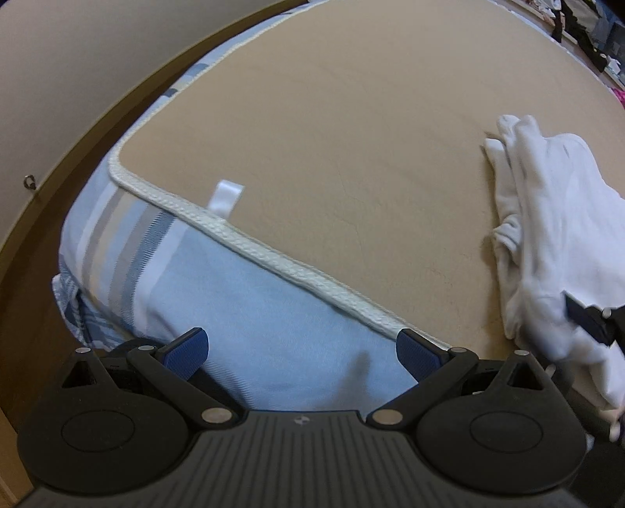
the white tag at pixel (226, 196) depth value: 9 inches.
closer: the tan mat at pixel (332, 136) or the blue striped bed cover at pixel (157, 281): The blue striped bed cover.
deeper of the spot at (181, 293) and the spot at (325, 186): The spot at (325, 186).
farther item, the spot at (460, 256) vs the spot at (137, 136): The spot at (137, 136).
distance from camera to the spot at (327, 39): 13 inches.
